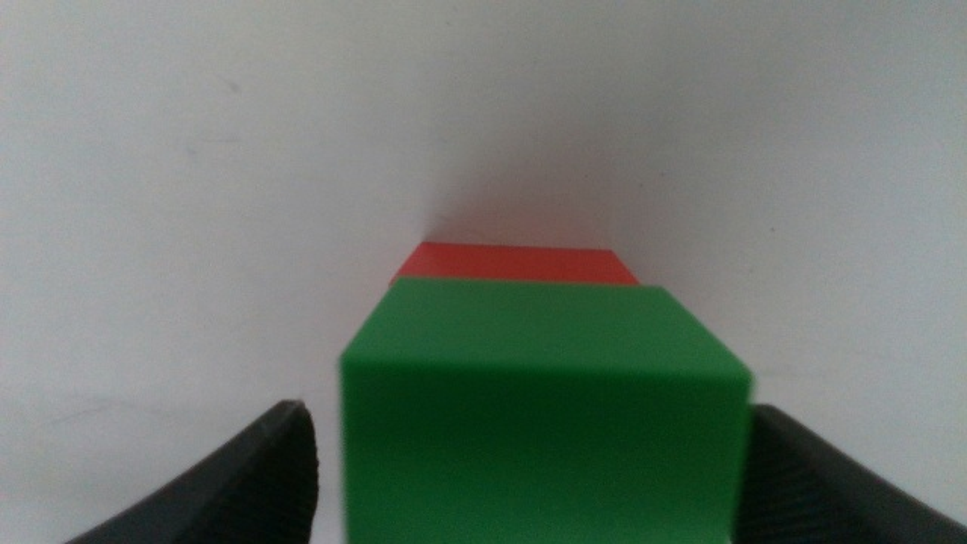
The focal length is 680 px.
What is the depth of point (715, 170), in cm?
16.6
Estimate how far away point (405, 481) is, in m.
0.099
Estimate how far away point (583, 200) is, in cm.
16.9
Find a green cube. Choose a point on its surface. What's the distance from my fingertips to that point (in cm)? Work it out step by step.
Where the fingertips would meet: at (521, 453), depth ≈ 11.9 cm
Green cube: at (546, 398), depth ≈ 9.7 cm
Forward = object depth - fingertip depth = 9.7 - 11.9 = -2.2 cm
Right of the fingertips ≈ 0.2 cm
Down from the fingertips ≈ -1.4 cm
Straight-line distance = √(forward² + right² + down²) = √((-2.2)² + 0.2² + (-1.4)²) = 2.6 cm
